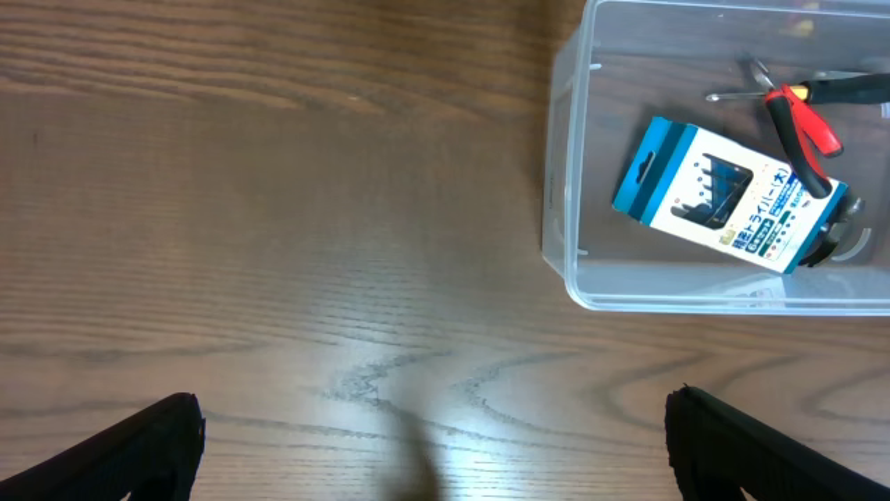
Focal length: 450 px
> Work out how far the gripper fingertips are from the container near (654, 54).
35.1 cm
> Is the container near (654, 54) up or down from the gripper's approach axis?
up
